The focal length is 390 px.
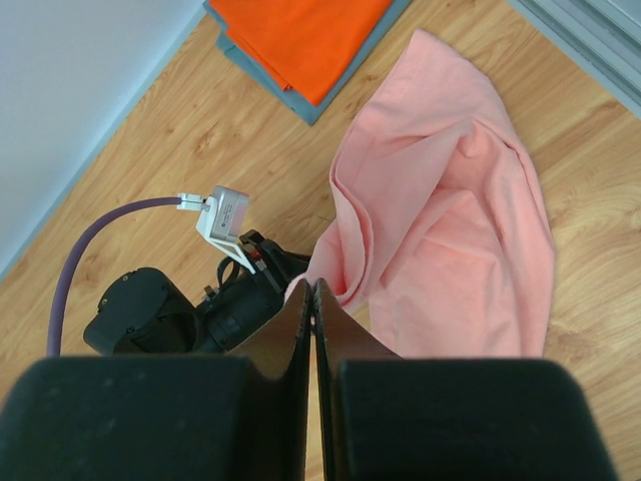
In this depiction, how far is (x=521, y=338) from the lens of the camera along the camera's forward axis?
1.142ft

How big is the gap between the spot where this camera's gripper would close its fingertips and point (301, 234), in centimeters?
31.3

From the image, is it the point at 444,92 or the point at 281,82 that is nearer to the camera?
the point at 444,92

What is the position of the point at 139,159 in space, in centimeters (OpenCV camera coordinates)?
(-27.4, -12.3, 60.0)

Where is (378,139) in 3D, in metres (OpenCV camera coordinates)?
(0.067, -0.107, 0.419)

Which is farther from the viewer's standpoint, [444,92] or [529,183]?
[444,92]

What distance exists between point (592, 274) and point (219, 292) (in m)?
0.323

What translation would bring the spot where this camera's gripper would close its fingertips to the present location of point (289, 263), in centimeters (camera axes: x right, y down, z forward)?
(-2.2, 0.1, 19.1)

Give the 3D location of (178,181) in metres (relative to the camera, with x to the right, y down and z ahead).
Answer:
(-0.198, -0.082, 0.558)

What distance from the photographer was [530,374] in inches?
1.34

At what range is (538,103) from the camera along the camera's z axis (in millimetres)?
353

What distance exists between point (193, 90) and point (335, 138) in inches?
9.61

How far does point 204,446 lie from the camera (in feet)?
0.099

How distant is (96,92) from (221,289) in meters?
0.441

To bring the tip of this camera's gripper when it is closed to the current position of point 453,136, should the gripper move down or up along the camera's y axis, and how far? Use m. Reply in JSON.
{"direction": "up", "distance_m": 0.114}

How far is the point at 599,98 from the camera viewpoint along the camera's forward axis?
33.2 cm

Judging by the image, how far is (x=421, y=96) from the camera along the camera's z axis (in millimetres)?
403

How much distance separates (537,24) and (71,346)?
2.604ft

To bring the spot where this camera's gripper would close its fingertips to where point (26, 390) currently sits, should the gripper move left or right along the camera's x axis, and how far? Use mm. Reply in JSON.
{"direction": "left", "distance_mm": 25}

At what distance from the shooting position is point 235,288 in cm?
34.0

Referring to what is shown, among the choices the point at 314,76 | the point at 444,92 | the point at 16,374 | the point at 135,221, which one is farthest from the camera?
the point at 16,374

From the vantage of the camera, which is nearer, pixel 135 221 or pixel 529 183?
pixel 529 183

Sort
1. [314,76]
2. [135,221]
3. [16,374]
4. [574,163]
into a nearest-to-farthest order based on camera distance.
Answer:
[574,163] < [314,76] < [135,221] < [16,374]

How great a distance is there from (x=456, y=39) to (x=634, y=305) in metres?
0.293

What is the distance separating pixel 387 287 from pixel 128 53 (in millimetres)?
503

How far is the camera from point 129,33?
1.784ft

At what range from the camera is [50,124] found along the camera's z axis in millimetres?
588
